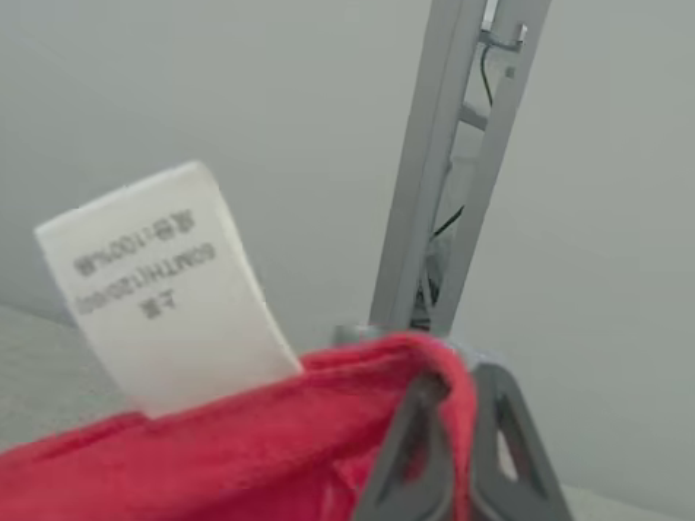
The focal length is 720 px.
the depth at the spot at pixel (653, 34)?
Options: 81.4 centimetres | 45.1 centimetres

45.1 centimetres

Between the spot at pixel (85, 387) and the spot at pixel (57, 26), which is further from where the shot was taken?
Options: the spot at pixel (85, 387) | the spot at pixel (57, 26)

the spot at pixel (57, 26)

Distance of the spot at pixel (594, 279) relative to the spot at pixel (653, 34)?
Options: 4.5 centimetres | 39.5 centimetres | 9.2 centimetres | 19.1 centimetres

19.1 centimetres

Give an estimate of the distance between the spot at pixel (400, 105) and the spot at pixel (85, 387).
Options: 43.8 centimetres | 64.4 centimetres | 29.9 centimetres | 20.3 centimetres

29.9 centimetres

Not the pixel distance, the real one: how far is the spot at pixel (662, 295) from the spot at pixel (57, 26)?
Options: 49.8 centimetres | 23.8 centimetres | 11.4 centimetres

49.8 centimetres

